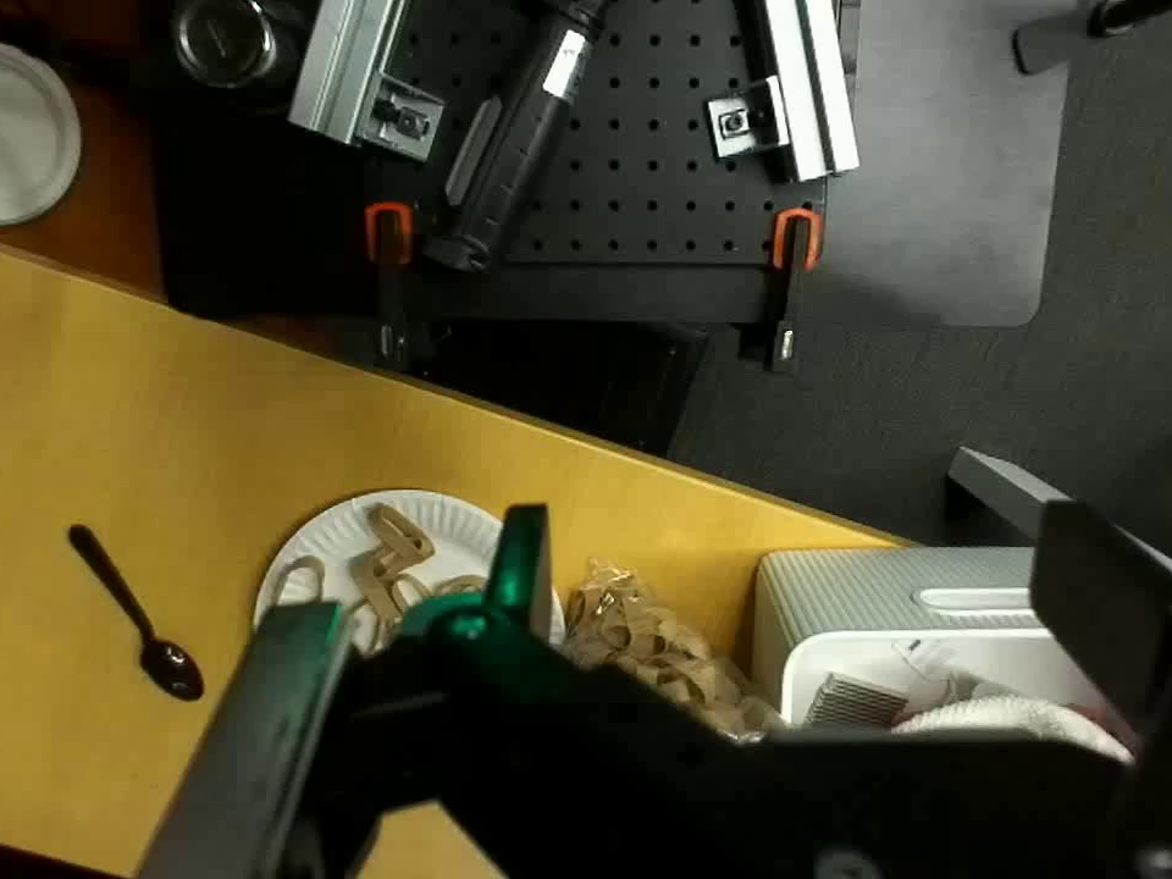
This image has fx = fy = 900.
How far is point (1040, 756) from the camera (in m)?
0.10
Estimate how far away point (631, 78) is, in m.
0.58
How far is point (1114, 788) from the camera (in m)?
0.09
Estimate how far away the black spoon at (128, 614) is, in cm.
65.0
